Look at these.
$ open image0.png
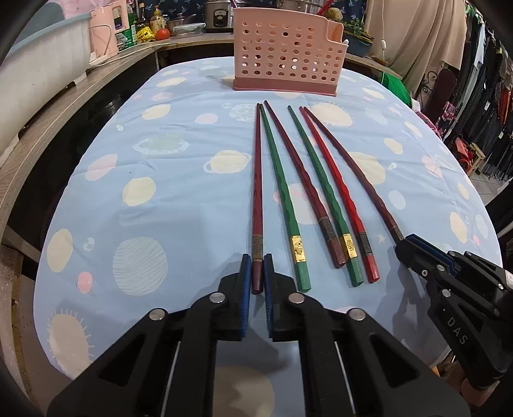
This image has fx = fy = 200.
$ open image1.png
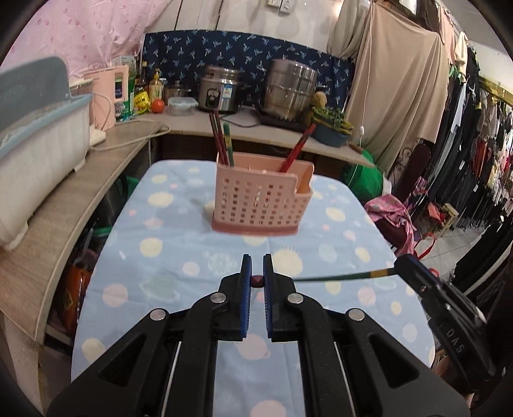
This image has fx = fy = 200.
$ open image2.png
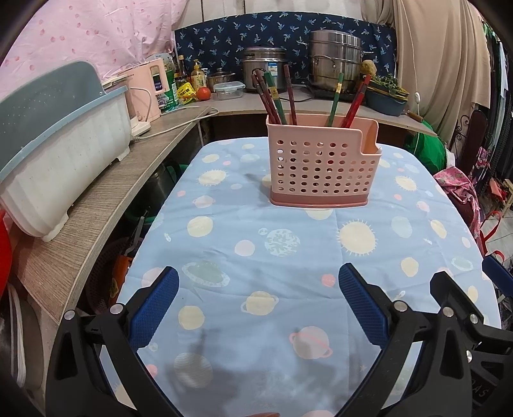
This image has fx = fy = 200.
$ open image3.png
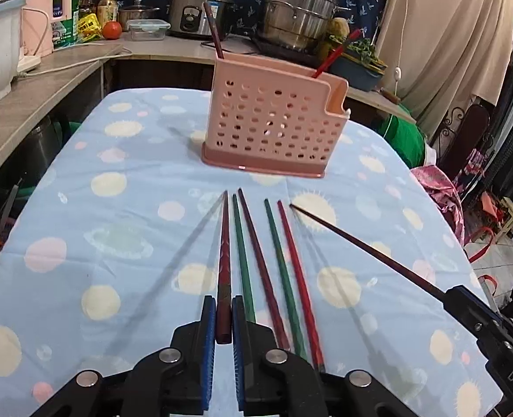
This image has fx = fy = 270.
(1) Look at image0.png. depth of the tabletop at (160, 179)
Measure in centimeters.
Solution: Roughly 16.6 cm.
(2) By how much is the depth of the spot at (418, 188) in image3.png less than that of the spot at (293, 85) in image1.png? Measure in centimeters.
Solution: 32.2 cm.
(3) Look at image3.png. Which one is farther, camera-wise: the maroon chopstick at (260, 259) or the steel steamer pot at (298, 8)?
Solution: The steel steamer pot.
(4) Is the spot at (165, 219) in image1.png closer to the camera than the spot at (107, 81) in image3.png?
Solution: Yes.
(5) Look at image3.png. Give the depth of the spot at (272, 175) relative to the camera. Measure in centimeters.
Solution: Roughly 37.3 cm.
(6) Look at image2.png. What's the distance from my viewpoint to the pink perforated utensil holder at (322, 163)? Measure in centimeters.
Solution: Roughly 28.0 cm.
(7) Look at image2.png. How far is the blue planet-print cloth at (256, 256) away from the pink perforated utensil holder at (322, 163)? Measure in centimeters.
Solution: Roughly 16.8 cm.
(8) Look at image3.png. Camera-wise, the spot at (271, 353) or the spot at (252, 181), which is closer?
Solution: The spot at (271, 353).
